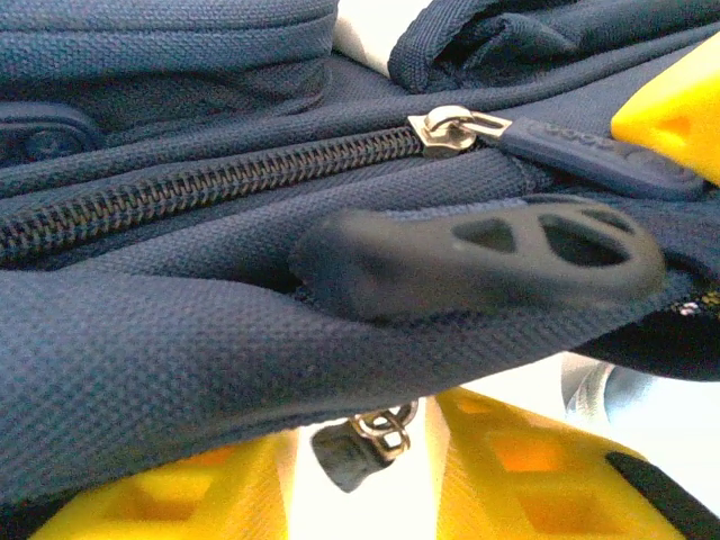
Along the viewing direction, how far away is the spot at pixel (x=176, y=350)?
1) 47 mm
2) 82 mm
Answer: 1
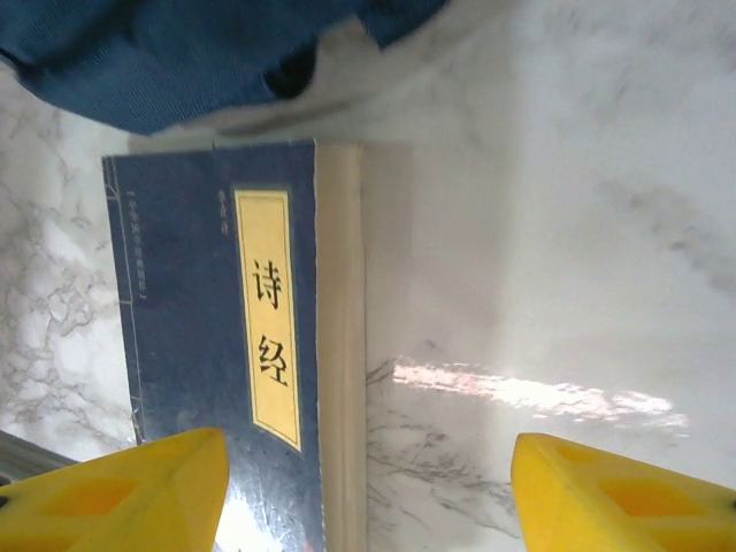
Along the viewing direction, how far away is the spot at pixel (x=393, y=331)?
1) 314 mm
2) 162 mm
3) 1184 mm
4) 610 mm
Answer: 2
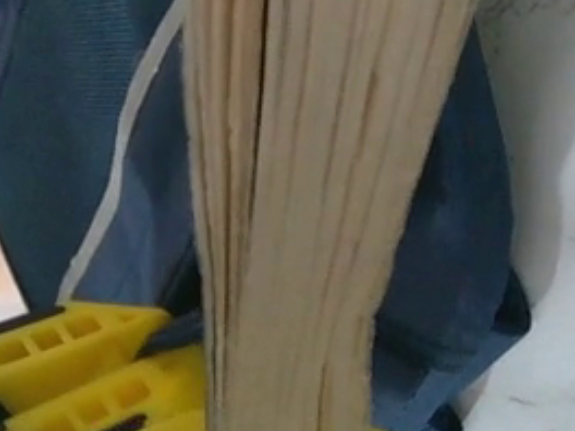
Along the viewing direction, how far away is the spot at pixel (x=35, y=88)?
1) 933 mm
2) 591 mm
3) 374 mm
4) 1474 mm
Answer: 3
